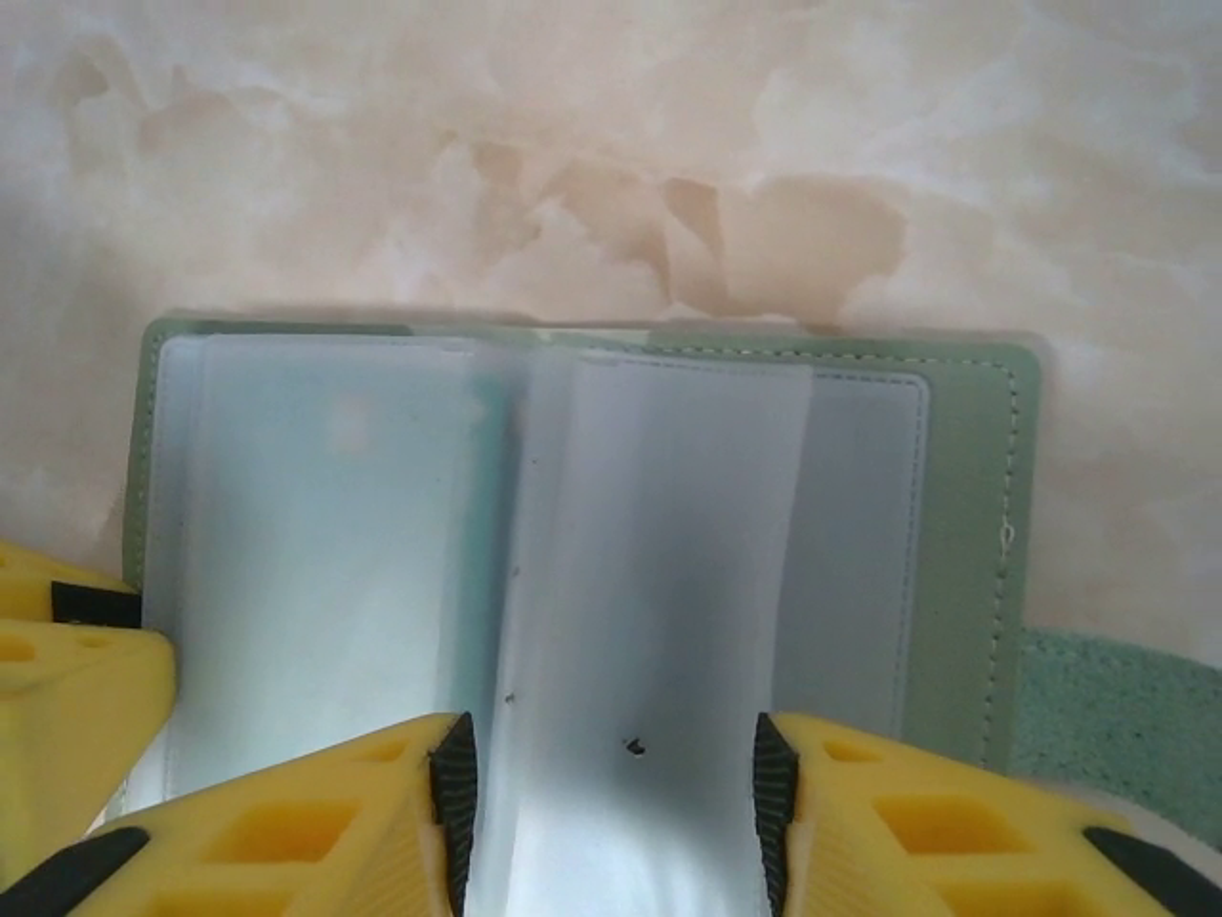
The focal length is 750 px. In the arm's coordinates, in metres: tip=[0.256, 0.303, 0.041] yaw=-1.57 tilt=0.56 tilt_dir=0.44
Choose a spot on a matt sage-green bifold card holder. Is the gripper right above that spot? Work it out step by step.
Matt sage-green bifold card holder: at (587, 539)
Spot straight below the gripper: (655, 701)
Gap right in the picture: about -0.011 m
Gap up in the picture: about 0.025 m
Picture right, in the arm's axes = (cos(yaw), sin(yaw)) = (cos(-1.57), sin(-1.57)) = (0.001, -1.000)
Picture up, in the arm's axes = (-sin(yaw), cos(yaw)) = (1.000, 0.001)
Move = gap right * picture right + gap up * picture up = -0.011 * (0.001, -1.000) + 0.025 * (1.000, 0.001) = (0.025, 0.011) m
Goal = tip + move = (0.256, 0.303) + (0.025, 0.011) = (0.281, 0.314) m
Distance to move = sqrt(0.025^2 + 0.011^2) = 0.027 m
Lined up (within 0.02 m)? 0.027 >= 0.02, so no
